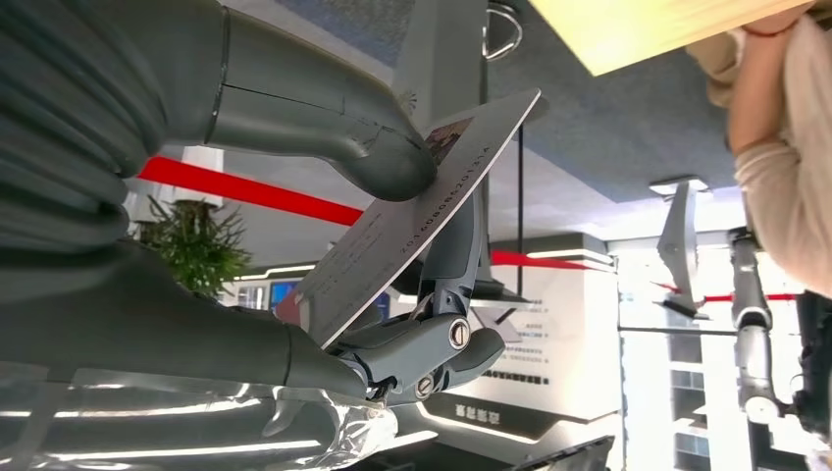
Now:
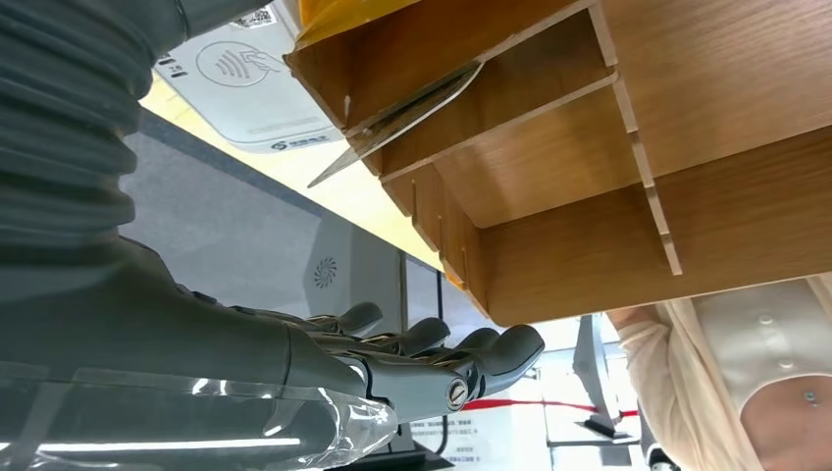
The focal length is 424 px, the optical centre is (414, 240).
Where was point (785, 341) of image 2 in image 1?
out of view
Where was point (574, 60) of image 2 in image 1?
out of view
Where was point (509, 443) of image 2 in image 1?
[578, 322]
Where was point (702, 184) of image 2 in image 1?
out of view
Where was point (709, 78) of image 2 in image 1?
out of view
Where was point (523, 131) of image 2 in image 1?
out of view
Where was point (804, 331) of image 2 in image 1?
out of view
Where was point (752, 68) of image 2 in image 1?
out of view
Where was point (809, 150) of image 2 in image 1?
out of view
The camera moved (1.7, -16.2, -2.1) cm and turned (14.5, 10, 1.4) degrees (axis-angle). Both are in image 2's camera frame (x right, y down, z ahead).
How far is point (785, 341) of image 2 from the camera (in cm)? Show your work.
Match in image 1: out of view, so can't triangulate
Depth ~ 58.7 cm
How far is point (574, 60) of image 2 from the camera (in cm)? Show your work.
Match in image 1: out of view, so can't triangulate
Depth ~ 15.0 cm
